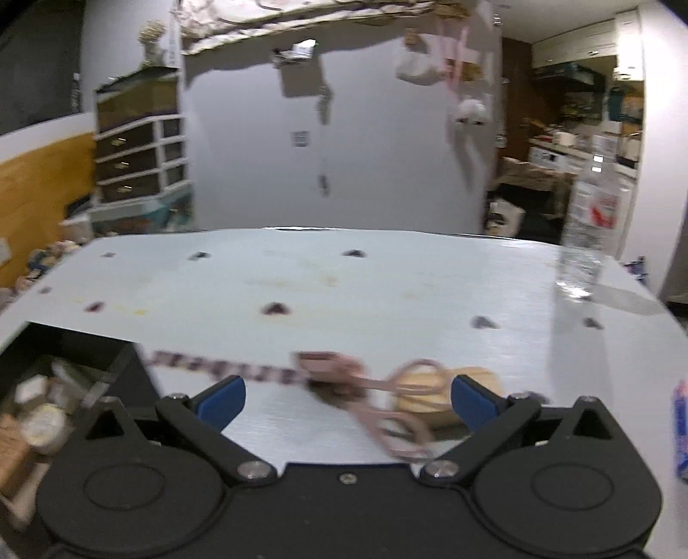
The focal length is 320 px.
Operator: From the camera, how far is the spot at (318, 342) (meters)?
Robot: 0.31 m
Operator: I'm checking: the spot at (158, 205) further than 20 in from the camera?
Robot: yes
